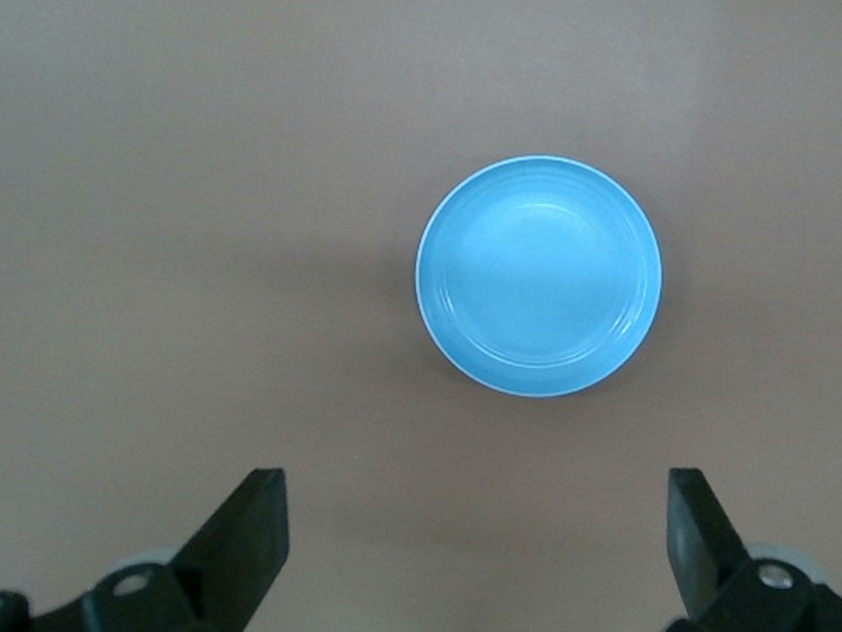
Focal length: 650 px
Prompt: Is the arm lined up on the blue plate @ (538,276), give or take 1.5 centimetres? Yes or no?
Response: No.

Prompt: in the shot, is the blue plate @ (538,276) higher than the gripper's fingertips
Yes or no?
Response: Yes.

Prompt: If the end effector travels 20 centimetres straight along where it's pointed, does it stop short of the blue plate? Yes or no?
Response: Yes.

